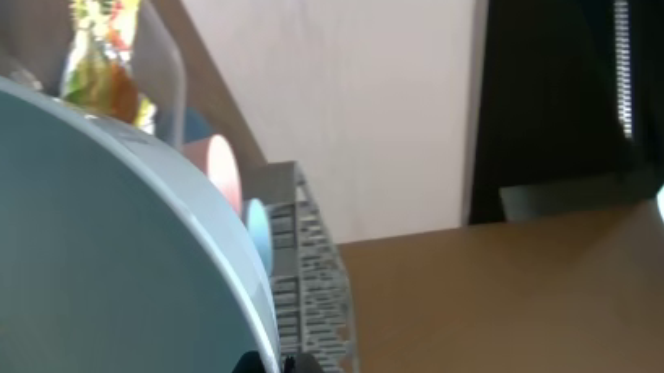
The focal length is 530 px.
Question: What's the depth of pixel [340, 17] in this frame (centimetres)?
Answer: 68.3

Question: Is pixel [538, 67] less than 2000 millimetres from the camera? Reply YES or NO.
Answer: YES

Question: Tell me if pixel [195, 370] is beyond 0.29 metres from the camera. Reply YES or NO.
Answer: NO

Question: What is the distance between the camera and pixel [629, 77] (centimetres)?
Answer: 96.7

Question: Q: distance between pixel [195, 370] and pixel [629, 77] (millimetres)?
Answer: 1025

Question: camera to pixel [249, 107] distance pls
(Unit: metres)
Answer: 0.816

